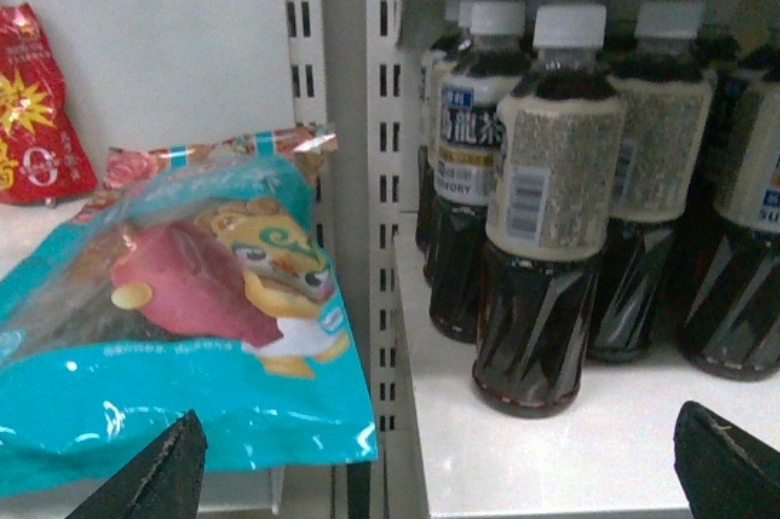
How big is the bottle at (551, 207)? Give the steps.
Actual span ≈ 21.1 cm
Edge pixels: (530, 415), (572, 5)
Span in the image = √((572 − 530)² + (415 − 5)²) = 412 px
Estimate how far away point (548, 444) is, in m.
0.32
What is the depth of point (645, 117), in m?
0.30
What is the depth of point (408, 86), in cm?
50.7
